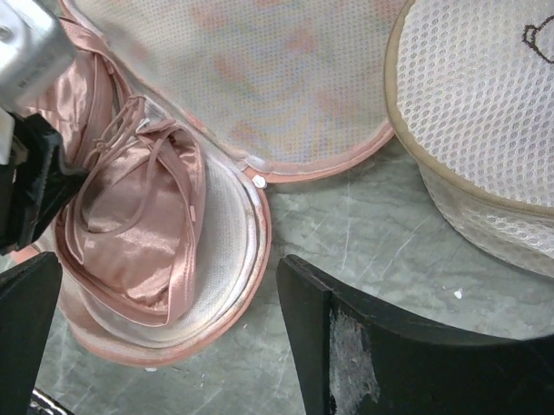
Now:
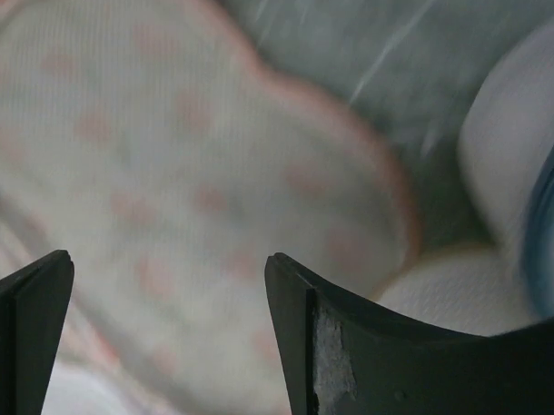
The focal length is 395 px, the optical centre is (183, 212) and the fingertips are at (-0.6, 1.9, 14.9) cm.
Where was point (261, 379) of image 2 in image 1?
[328, 128]
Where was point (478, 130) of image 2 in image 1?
out of view
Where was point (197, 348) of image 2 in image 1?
[271, 113]
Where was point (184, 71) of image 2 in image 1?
out of view
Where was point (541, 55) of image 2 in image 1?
out of view
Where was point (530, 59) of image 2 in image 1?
out of view
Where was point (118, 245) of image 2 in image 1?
[201, 47]
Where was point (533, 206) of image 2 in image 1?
out of view
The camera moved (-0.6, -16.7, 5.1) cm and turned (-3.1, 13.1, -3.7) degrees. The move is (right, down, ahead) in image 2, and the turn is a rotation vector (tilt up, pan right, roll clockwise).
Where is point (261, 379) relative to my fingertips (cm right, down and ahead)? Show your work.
Same point in image 1: (328, 128)
Lens distortion: small
With the camera's turn undone = (328, 128) rotated by (3.1, -13.1, 3.7) degrees = (239, 117)
Disparity in y = 117 − 379 = -262 px
Pixels from centre = 117 − 212 = -95 px
Depth = (focal length × move down − pixels from centre × move ahead) ÷ disparity = (395 × (-16.7) − (-95) × 5.1) ÷ (-262) = (-6596.5 − (-484.5)) ÷ (-262) = -6112 ÷ (-262) = 23.3 cm
Right of the camera = (x − centre x) × depth ÷ focal length = (261 − 183) × 23.3 ÷ 395 = 4.6 cm
Down from the camera = (y − centre y) × depth ÷ focal length = (379 − 212) × 23.3 ÷ 395 = 9.9 cm
From the fingertips = (right, down, depth) − fingertips = (4.6, 9.9, 23.3) − (-0.6, 1.9, 14.9) = (5.2, 8.0, 8.4) cm
Between the fingers? no
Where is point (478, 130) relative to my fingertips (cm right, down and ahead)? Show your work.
Same point in image 1: out of view, so can't triangulate
Depth ≈ 18.6 cm
Right of the camera ≈ 14.1 cm
Down from the camera ≈ -3.9 cm
From the fingertips = (right, down, depth) − fingertips = (14.1, -3.9, 18.6) − (-0.6, 1.9, 14.9) = (14.7, -5.8, 3.7) cm
Between the fingers? no
